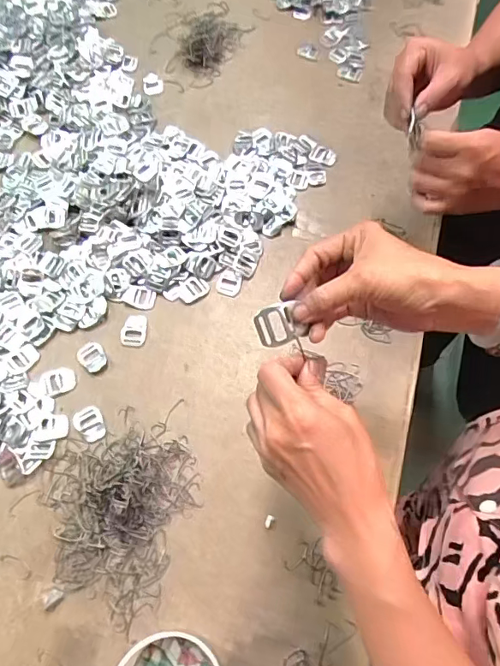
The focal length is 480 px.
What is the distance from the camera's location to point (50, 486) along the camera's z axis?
52.2cm

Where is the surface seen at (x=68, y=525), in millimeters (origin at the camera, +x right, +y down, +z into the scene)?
(-192, 203, 508)

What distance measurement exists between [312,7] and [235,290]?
530mm

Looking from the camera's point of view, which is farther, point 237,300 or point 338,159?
point 338,159

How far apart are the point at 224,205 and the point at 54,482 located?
400 millimetres

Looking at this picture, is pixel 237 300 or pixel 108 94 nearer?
pixel 237 300

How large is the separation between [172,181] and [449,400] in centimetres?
94.0

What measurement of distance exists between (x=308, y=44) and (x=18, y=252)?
549mm

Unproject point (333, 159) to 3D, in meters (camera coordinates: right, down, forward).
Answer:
(0.119, -0.247, 0.686)

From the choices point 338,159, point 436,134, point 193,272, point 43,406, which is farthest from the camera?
point 338,159

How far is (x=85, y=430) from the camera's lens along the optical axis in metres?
0.546

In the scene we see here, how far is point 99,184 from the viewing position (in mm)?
645

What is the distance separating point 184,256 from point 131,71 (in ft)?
1.165

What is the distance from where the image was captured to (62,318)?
59.3 cm

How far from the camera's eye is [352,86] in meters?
0.749

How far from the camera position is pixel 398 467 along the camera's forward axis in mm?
530

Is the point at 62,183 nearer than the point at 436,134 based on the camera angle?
No

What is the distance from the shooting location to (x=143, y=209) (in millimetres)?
629

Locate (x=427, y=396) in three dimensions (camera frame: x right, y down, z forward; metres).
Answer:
(0.456, 0.164, 1.237)

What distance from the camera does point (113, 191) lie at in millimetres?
640

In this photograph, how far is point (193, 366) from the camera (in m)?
0.576

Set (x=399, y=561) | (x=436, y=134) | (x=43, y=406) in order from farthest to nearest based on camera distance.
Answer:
(x=43, y=406) → (x=436, y=134) → (x=399, y=561)

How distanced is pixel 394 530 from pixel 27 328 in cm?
48.3
